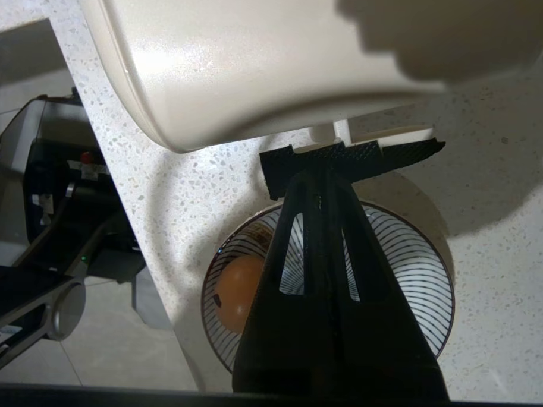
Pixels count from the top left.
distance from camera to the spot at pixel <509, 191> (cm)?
That's 26.5 cm.
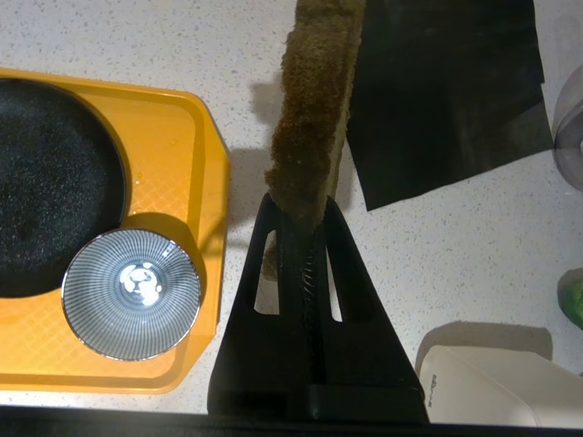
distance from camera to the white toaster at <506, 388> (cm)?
That's 33.4 cm.
